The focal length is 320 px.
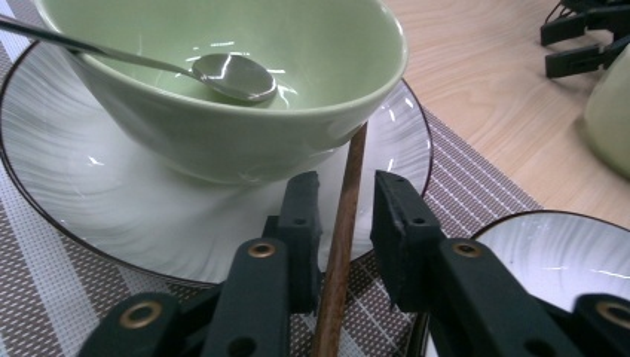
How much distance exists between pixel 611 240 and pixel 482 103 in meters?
0.147

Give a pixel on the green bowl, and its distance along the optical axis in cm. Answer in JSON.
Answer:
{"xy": [245, 140], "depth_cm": 9.0}

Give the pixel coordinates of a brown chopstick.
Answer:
(342,223)

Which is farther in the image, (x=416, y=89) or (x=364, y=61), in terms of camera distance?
(x=416, y=89)

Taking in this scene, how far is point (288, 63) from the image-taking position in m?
0.178

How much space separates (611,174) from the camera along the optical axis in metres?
0.243

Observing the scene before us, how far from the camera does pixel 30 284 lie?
11.1 cm

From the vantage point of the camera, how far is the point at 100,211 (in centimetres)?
12.0

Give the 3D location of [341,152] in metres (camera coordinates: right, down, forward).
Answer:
(0.014, -0.015, 0.183)

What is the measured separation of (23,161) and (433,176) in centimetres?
18.9

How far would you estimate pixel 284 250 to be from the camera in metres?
0.069

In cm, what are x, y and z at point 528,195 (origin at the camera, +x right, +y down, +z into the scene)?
(13.5, 1.1, 20.4)

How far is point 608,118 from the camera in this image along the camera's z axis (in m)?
0.233

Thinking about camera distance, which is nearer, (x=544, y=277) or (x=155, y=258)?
(x=155, y=258)

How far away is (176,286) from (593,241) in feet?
0.579

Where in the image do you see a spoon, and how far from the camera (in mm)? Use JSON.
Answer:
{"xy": [229, 73], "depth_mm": 162}

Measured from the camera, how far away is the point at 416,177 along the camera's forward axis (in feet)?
0.482

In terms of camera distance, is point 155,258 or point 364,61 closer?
point 155,258

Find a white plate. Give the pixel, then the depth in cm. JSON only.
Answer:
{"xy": [112, 216], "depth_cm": 12.1}

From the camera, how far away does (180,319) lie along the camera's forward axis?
0.058 metres

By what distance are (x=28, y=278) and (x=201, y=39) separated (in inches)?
4.97
